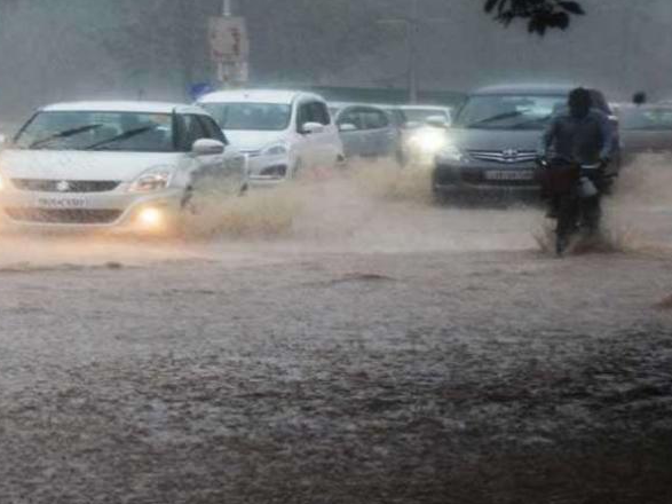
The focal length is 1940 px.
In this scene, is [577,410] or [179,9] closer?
[577,410]

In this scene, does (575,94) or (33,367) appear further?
(575,94)

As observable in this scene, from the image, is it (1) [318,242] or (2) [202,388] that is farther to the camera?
(1) [318,242]

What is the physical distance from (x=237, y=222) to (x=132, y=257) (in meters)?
2.74

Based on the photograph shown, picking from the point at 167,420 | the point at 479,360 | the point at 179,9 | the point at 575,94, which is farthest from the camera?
the point at 179,9

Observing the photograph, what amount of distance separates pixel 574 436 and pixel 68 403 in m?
2.49

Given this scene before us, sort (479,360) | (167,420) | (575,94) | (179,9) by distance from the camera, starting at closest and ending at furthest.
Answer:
(167,420) → (479,360) → (575,94) → (179,9)

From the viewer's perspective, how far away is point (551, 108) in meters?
26.2

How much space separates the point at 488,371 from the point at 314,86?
222 feet

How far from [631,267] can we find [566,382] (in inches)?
268

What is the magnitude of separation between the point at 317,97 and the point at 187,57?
49314 millimetres

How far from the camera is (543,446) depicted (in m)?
8.83

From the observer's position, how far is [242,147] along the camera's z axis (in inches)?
1018

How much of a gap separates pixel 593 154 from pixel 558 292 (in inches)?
131

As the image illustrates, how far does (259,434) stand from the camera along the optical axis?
8.98 metres

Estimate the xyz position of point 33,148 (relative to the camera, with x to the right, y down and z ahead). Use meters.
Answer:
(-3.01, -1.03, 19.25)

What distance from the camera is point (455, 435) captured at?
9.05m

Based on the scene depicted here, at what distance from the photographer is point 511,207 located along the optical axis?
26.3 meters

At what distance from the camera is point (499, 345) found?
39.5 ft

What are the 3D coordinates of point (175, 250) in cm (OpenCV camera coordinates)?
(-152, -2, 1833)

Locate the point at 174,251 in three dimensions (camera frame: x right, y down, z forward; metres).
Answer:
(-1.51, -0.01, 18.19)

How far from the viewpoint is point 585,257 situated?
18.1 meters

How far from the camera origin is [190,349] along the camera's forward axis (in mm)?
11578
